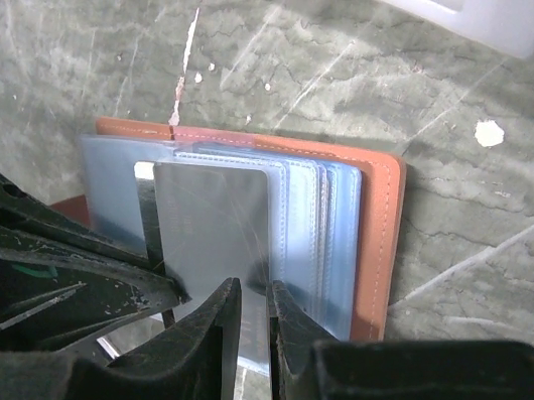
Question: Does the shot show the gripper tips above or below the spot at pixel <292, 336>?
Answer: above

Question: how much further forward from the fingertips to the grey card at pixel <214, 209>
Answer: 23 millimetres

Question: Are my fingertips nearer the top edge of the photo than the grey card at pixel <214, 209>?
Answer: no

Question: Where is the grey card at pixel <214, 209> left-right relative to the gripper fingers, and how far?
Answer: 18 millimetres left

